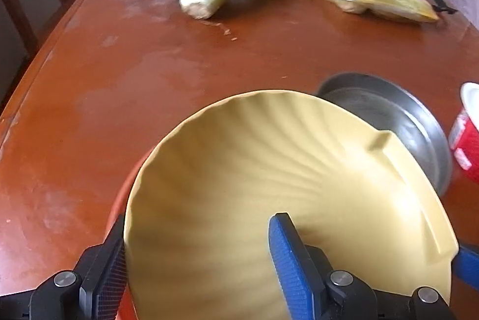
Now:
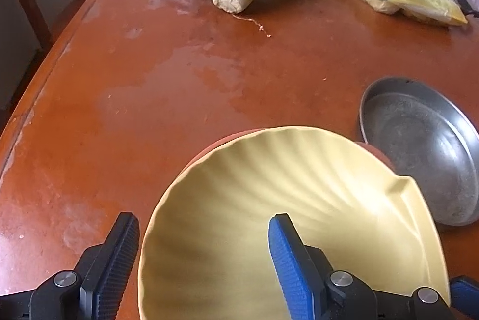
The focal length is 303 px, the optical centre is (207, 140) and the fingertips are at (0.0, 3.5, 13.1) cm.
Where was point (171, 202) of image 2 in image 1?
[146, 184]
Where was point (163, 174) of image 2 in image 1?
[131, 164]
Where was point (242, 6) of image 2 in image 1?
[209, 12]
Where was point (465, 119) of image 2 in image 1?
[424, 109]
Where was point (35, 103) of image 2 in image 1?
[21, 106]
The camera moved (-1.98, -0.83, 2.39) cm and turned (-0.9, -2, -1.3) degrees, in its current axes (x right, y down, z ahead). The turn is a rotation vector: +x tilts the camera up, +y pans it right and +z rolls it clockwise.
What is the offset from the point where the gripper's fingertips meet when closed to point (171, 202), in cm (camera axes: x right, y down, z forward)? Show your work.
Match in image 1: (146, 184)
Lens distortion: small
Corrected for the turn = (146, 184) rotated by (0.9, 2, 1.3) degrees = (156, 178)
Disparity in y = 178 - 202 = -24 px
Pixels from centre = 178 - 140 = 38 px
Depth = (focal length * move down - pixels from centre * move ahead) / disparity = (303 * (-0.83) - 38 * 2.39) / (-24) = (-251.49 - 90.82) / (-24) = -342.31 / (-24) = 14.3 cm
Right of the camera = (x - centre x) * depth / focal length = (171 - 207) * 14.3 / 303 = -1.7 cm
Down from the camera = (y - centre y) * depth / focal length = (202 - 140) * 14.3 / 303 = 2.9 cm
From the fingertips = (right, down, depth) - fingertips = (-1.7, 2.9, 14.3) - (0.0, 3.5, 13.1) = (-1.7, -0.6, 1.2) cm
Between the fingers? maybe
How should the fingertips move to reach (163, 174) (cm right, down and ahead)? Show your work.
Match in image 1: (131, 164)
Lens distortion: too large to triangulate
Estimated depth ~ 18.6 cm
Right of the camera = (x - centre x) * depth / focal length = (163 - 207) * 18.6 / 303 = -2.7 cm
Down from the camera = (y - centre y) * depth / focal length = (174 - 140) * 18.6 / 303 = 2.1 cm
From the fingertips = (right, down, depth) - fingertips = (-2.7, 2.1, 18.6) - (0.0, 3.5, 13.1) = (-2.7, -1.4, 5.5) cm
Between the fingers? no
